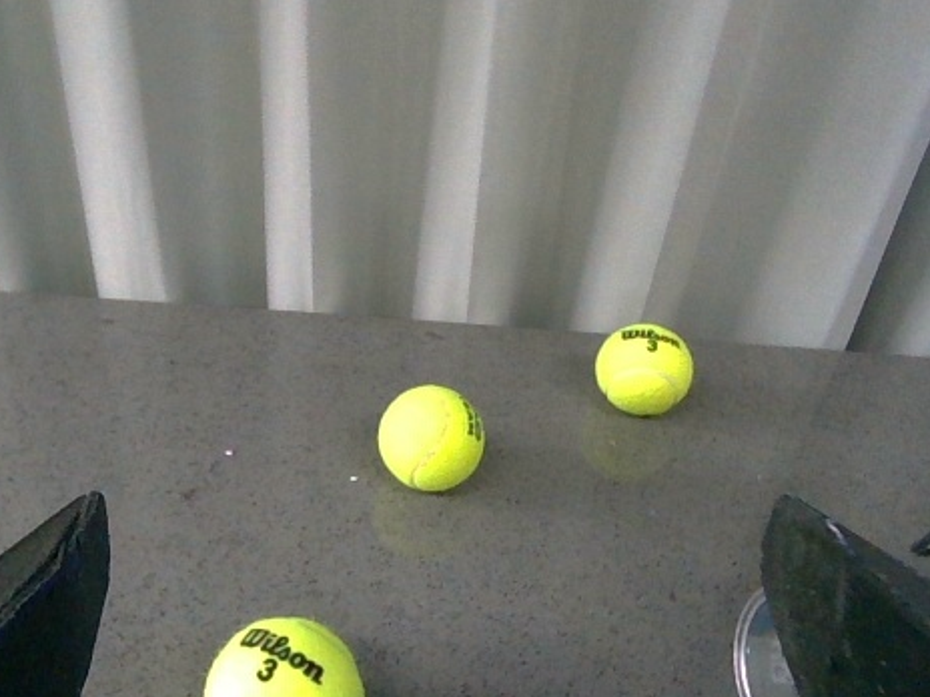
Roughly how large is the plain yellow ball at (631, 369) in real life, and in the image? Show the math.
True size: about 6.8 cm
Edges: (596, 369), (692, 369)
Apparent size = 692 - 596 = 96 px
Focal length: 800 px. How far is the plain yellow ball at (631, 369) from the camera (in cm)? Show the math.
Depth = focal length * true size / apparent size = 800 * 6.8 / 96 = 56.7 cm
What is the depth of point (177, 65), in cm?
62.7
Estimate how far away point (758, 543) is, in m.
0.494
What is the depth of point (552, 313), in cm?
73.6
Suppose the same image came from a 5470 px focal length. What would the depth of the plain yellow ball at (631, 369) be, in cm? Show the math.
Depth = focal length * true size / apparent size = 5470 * 6.8 / 96 = 387.5 cm
